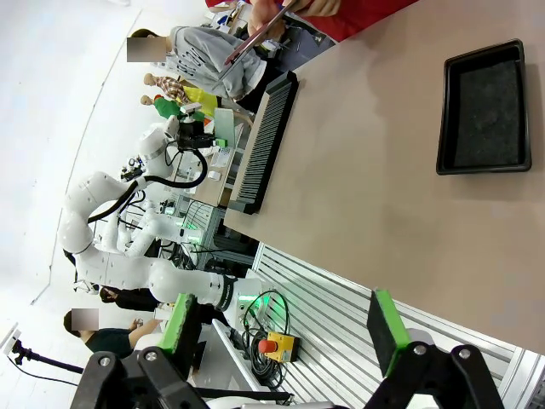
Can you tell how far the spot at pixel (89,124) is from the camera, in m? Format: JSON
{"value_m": 4.369}
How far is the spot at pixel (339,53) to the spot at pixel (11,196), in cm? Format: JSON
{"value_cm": 552.3}
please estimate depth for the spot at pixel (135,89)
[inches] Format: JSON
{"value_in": 183.6}
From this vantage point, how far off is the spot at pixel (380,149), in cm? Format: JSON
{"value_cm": 52.3}
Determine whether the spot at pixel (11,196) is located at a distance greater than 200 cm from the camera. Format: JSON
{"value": true}
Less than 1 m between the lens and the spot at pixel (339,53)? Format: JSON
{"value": true}
